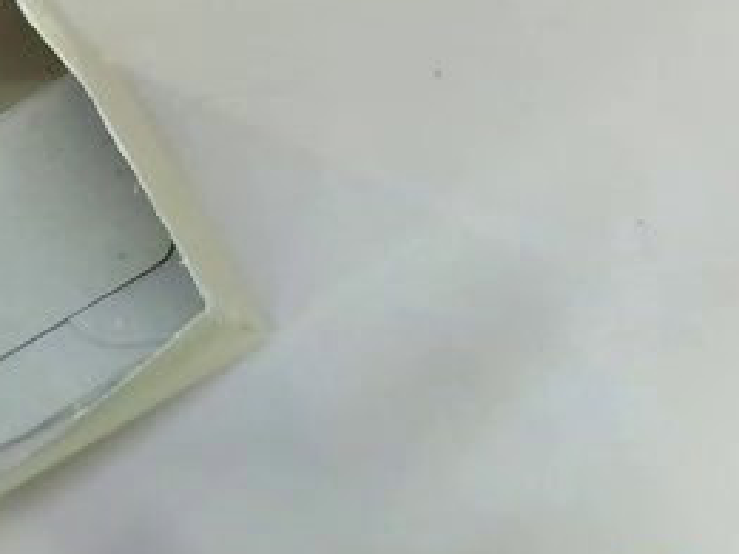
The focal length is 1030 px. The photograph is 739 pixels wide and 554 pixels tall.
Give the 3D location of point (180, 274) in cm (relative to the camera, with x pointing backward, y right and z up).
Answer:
(-24.4, -4.5, 0.1)

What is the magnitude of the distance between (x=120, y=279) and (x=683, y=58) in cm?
15.1

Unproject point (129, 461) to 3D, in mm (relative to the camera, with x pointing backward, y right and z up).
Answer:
(-239, -57, -44)

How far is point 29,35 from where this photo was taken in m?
0.225

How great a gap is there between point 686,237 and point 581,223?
26 mm

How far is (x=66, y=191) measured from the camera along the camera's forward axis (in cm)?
24.9

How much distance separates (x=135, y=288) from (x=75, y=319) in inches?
0.66

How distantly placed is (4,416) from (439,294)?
11.0 centimetres

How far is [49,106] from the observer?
25.2 cm

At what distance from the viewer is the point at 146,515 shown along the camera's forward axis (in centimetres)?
23.7

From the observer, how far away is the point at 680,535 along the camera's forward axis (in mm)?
233

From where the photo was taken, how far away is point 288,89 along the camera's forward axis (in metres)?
0.252

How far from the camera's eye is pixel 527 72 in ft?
0.823

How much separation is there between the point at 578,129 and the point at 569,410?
2.68 inches

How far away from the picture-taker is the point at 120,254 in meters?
0.246

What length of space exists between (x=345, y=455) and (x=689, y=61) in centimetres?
13.1

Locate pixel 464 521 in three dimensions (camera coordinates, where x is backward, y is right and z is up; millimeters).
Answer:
(-235, 23, -56)

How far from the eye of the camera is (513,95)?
0.250 m
